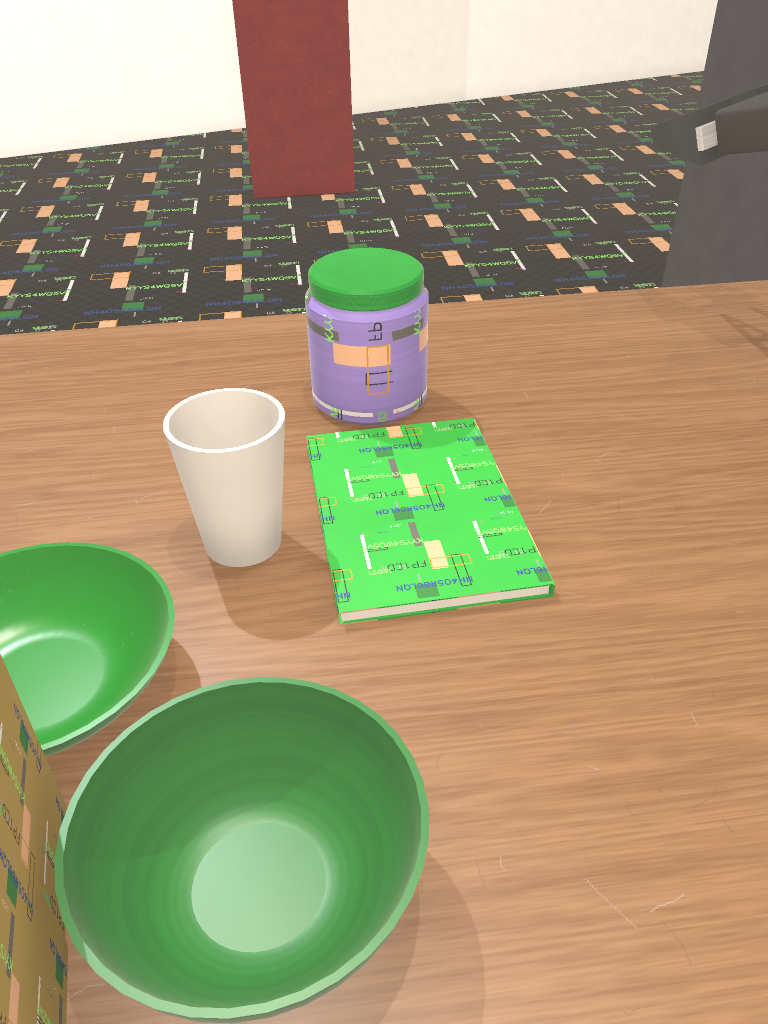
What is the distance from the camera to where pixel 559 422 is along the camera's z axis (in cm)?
63.4

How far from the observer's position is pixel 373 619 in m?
0.474

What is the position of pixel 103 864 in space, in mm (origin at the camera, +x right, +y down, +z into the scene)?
(-110, 139, 333)

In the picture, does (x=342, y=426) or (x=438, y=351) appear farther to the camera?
(x=438, y=351)

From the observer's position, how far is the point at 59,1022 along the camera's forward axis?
30.5 cm

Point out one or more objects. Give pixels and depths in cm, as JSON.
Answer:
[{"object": "bowl", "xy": [242, 849], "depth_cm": 36.4}, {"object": "jar", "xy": [367, 335], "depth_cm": 58.3}]

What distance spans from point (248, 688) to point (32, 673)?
0.142 meters

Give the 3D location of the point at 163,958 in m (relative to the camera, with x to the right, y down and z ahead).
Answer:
(-0.083, 0.169, 0.320)

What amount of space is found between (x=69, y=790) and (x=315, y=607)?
0.159 metres

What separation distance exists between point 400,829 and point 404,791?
0.048ft

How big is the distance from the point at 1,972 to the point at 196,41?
391.9cm

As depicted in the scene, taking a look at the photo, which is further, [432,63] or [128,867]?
[432,63]

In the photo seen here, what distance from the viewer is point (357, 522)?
52.8cm

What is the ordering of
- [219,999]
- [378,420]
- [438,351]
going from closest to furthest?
[219,999]
[378,420]
[438,351]

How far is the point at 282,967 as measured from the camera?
323 millimetres

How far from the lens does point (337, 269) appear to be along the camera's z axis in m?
0.599

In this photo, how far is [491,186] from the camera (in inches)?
121.02

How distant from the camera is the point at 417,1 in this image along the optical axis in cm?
376.3
